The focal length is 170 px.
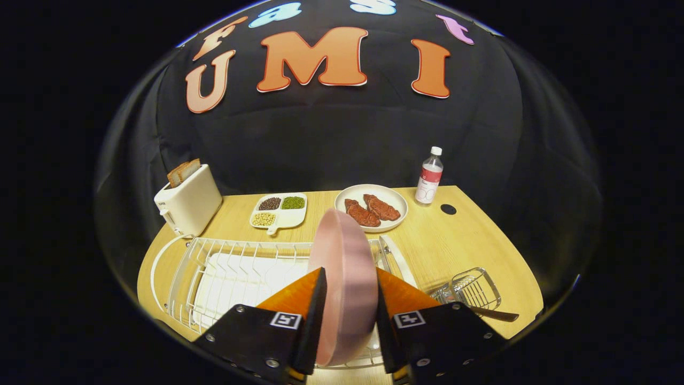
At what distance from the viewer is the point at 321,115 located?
46.9cm

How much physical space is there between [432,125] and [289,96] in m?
0.474

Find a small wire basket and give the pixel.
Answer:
(473,289)

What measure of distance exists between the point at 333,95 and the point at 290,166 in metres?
0.303

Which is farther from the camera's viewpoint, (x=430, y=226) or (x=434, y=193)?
(x=434, y=193)

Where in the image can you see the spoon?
(494,313)

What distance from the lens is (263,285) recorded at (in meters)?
0.254

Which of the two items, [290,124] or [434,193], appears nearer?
[434,193]

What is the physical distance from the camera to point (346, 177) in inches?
23.80

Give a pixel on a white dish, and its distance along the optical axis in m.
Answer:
(394, 200), 0.471 m

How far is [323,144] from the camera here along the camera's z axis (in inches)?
20.80

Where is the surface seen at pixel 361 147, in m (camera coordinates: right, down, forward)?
(0.048, -0.192, 0.541)

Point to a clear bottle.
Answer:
(430, 179)

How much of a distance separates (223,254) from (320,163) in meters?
0.430

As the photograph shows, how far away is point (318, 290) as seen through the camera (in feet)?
0.333

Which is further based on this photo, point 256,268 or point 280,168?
point 280,168

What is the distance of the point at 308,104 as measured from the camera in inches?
17.52

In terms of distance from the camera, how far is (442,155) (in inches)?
22.17

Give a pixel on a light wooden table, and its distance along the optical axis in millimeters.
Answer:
(459, 240), 344 millimeters

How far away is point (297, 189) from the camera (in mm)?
627

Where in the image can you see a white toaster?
[189,206]

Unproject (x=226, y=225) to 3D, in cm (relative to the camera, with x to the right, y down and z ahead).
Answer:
(-32.4, 7.9, 38.9)

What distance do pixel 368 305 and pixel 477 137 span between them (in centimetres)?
74.1
